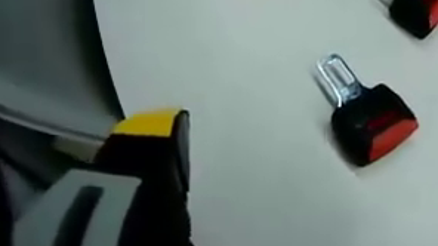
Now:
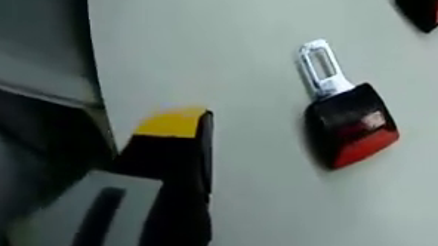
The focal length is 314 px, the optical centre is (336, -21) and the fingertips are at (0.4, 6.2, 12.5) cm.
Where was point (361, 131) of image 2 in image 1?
[386, 126]
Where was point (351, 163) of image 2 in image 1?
[380, 157]
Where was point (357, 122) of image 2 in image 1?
[381, 119]
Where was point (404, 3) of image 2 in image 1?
[398, 16]
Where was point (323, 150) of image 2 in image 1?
[353, 149]
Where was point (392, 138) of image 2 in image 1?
[413, 128]
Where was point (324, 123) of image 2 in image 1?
[353, 125]
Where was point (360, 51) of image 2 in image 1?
[367, 60]
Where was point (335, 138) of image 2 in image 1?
[364, 136]
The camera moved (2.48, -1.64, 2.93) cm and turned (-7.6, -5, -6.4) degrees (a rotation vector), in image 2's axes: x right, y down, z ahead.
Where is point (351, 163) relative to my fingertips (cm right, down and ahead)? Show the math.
Match in image 1: (380, 157)
Lens distortion: significant, but it mostly cancels in the depth
Without the rotation = (380, 157) rotated by (7.6, 5, 6.4) degrees = (388, 112)
Parallax in y = 112 - 163 = -51 px
Pixels from centre = 112 - (-21) = 133 px
Depth = (focal length * move down - pixels from centre * move ahead) / parallax = (314 * (-1.64) - 133 * 2.93) / (-51) = (-514.96 - 389.69) / (-51) = -904.65 / (-51) = 17.7 cm
Right of the camera: about 1.0 cm
Down from the camera: about 11.8 cm
Offset = (right, down, depth) - fingertips = (1.0, 11.8, 17.7) - (0.4, 6.2, 12.5) = (0.6, 5.6, 5.2) cm
Between the fingers? no
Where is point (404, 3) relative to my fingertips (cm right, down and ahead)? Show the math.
Match in image 1: (398, 16)
Lens distortion: small
Without the rotation = (398, 16) rotated by (7.6, 5, 6.4) degrees = (424, -17)
Parallax in x = 424 - 404 = 20 px
Pixels from centre = 424 - 336 = 88 px
Depth = (focal length * move right - pixels from centre * move ahead) / parallax = (314 * 2.48 - 88 * 2.93) / 20 = (778.72 - 257.84) / 20 = 520.88 / 20 = 26.0 cm
Right of the camera = (x - centre x) * depth / focal length = (404 - 336) * 26.0 / 314 = 5.6 cm
Down from the camera = (y - centre y) * depth / focal length = (3 - (-21)) * 26.0 / 314 = 2.0 cm
Offset = (right, down, depth) - fingertips = (5.6, 2.0, 26.0) - (0.4, 6.2, 12.5) = (5.2, -4.2, 13.5) cm
Between the fingers? no
